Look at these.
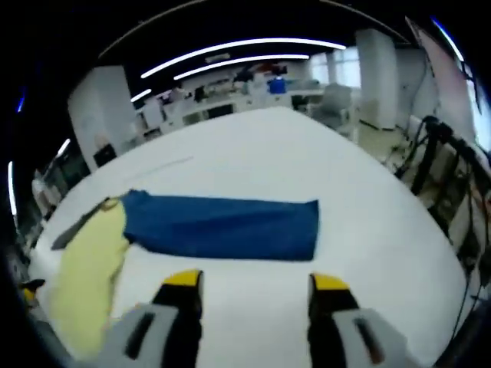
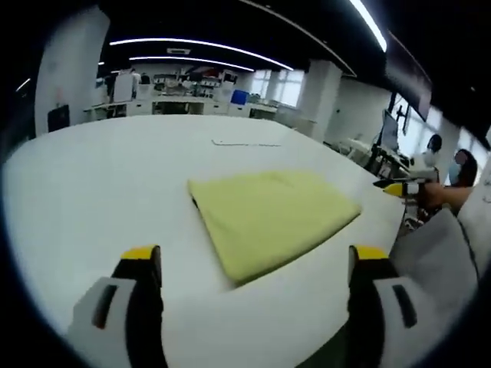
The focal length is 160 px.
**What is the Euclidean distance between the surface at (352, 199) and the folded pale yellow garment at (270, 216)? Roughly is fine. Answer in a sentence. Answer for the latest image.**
The distance from the surface at (352, 199) to the folded pale yellow garment at (270, 216) is 29 centimeters.

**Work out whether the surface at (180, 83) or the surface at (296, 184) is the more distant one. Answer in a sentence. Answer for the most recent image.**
Measured from the camera, the farther of the surface at (180, 83) and the surface at (296, 184) is the surface at (180, 83).

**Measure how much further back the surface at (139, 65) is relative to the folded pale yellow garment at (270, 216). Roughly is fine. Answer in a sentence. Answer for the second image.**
The depth of the surface at (139, 65) exceeds that of the folded pale yellow garment at (270, 216) by 395 centimeters.

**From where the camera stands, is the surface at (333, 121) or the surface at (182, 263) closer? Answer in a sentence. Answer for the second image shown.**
Of the two, the surface at (333, 121) and the surface at (182, 263), the one nearest the camera is the surface at (182, 263).

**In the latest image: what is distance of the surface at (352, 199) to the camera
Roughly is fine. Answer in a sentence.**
Seen from the camera, the surface at (352, 199) lies at a depth of 41 centimeters.

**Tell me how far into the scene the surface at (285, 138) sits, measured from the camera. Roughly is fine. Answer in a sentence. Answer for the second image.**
By my estimate, the surface at (285, 138) is 87 centimeters from the camera.

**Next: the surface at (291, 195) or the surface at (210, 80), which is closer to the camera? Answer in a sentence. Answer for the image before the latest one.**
Measured from the camera, the closer of the surface at (291, 195) and the surface at (210, 80) is the surface at (291, 195).

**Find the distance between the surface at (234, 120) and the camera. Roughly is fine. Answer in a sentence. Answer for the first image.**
Seen from the camera, the surface at (234, 120) lies at a depth of 74 centimeters.

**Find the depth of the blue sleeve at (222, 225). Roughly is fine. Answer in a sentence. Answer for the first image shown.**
The blue sleeve at (222, 225) is at a depth of 21 centimeters.

